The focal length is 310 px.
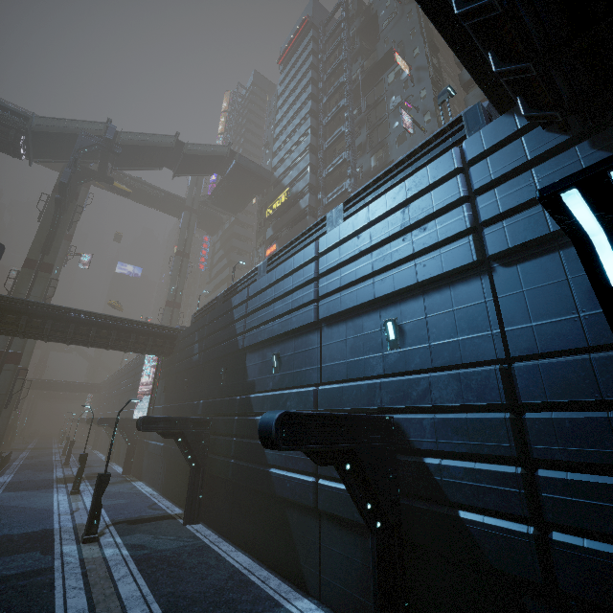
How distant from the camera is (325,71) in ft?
138

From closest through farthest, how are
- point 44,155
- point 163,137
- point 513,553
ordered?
point 513,553, point 44,155, point 163,137

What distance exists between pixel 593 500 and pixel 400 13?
45440 millimetres

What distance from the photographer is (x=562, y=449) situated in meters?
5.19

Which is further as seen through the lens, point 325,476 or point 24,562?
point 24,562

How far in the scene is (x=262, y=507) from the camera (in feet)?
38.5

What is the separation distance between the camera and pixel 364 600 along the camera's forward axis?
7594 millimetres

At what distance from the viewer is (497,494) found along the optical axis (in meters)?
5.76

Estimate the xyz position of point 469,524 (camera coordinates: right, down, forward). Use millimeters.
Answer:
(3199, 4268, 6004)

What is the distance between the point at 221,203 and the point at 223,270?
1365cm

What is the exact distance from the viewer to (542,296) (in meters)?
6.12

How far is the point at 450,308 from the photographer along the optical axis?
299 inches

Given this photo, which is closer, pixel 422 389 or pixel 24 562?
pixel 422 389

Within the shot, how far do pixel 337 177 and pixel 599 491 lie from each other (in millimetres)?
35680

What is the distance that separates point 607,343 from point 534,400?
150cm

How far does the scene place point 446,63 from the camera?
123 ft

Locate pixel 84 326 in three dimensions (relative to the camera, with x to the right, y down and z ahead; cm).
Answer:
(-1667, 148, 2305)

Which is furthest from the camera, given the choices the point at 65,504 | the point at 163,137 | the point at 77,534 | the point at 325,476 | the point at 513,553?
the point at 163,137

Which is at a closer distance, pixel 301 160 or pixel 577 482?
pixel 577 482

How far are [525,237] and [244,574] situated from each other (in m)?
12.9

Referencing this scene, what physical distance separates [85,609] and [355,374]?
31.6 ft

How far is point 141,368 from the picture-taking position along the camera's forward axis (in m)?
36.6

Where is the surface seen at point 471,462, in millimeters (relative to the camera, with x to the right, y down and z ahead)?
(3426, 3227, 6355)
